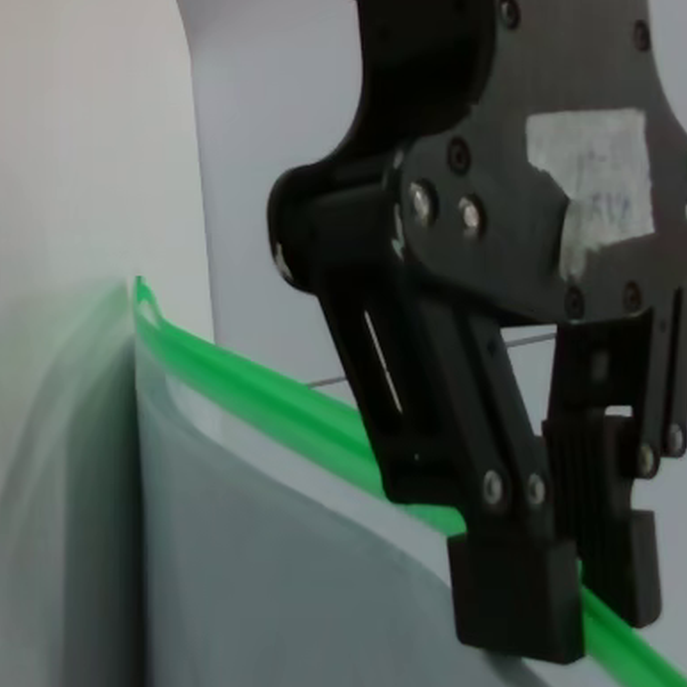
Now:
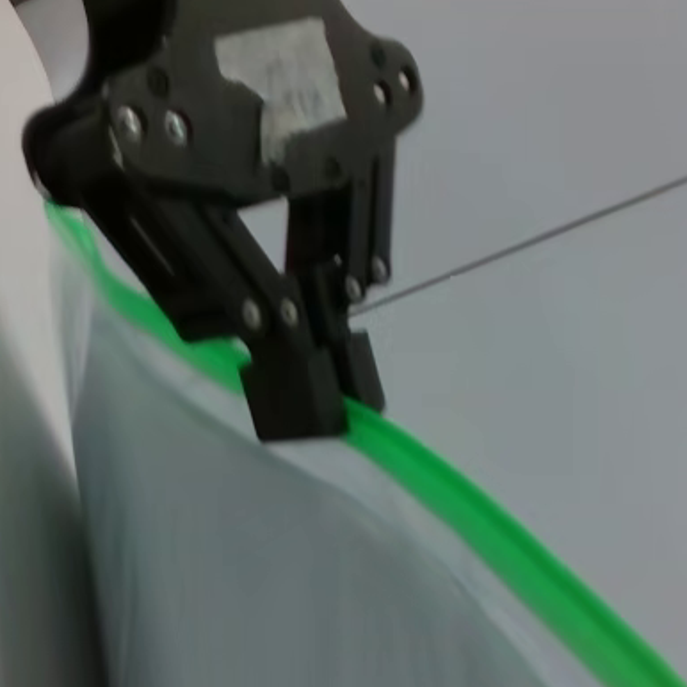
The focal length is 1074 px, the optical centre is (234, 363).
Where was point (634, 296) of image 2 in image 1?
out of view
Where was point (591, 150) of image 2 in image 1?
out of view
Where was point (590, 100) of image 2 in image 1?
out of view
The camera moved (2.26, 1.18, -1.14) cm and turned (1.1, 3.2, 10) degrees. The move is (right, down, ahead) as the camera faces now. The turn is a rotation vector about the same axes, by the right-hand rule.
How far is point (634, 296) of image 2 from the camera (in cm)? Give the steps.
Match in image 1: out of view, so can't triangulate
Depth by eye ~ 52.2 cm
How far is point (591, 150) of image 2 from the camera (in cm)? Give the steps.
Match in image 1: out of view, so can't triangulate
Depth by eye ~ 55.8 cm
